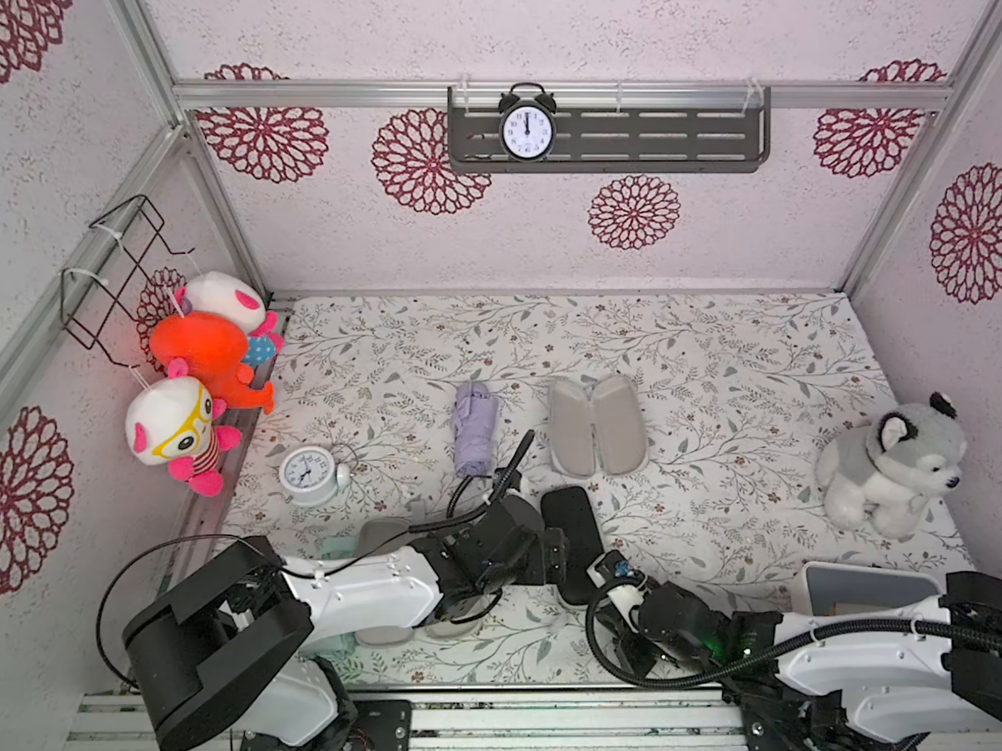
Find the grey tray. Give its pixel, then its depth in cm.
(820, 584), 82.0 cm
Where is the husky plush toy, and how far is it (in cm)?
(878, 477), 86.0 cm
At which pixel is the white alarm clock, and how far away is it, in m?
(310, 476), 0.947 m
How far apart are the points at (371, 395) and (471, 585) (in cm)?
51.5
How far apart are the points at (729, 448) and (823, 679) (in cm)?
47.5
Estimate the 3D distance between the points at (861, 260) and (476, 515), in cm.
93.9
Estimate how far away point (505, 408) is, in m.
1.069
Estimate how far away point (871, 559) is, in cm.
90.4
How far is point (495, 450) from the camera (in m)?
1.014
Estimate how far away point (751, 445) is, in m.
1.025
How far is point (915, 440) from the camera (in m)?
0.791
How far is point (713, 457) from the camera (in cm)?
101.0
